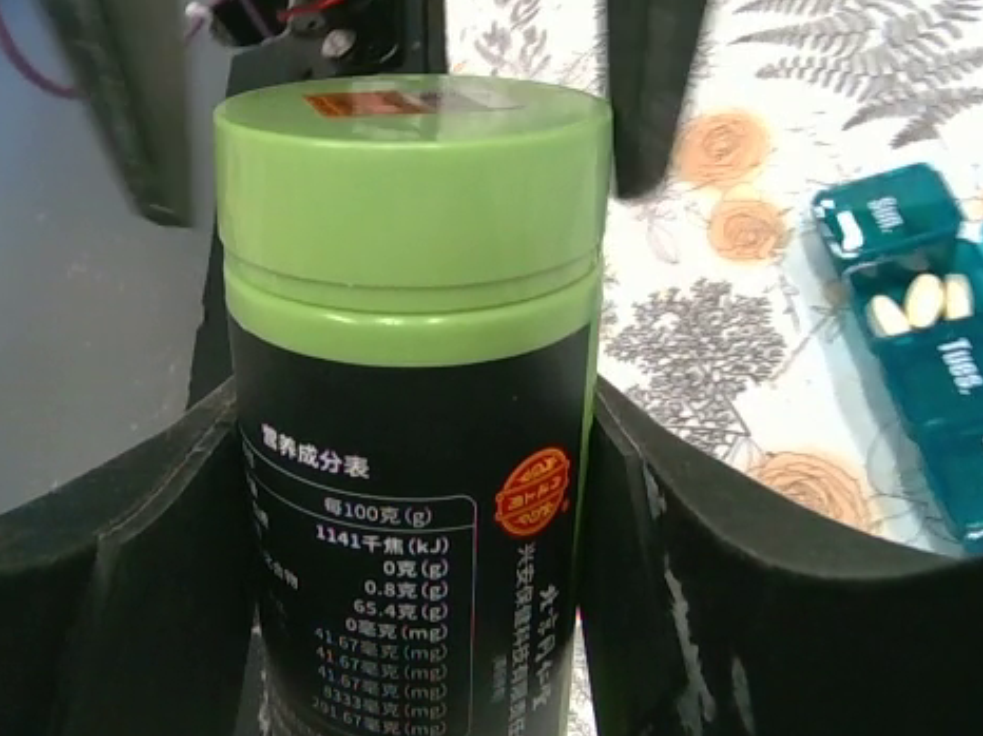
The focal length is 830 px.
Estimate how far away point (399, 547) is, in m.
0.098
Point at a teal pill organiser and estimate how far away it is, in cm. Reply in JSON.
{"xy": [969, 380], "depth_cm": 23.0}
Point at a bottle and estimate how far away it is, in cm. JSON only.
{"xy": [412, 222], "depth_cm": 8.3}
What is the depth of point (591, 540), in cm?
12.3
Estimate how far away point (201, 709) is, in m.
0.097
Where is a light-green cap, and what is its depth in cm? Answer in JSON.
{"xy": [389, 182], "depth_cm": 8.2}
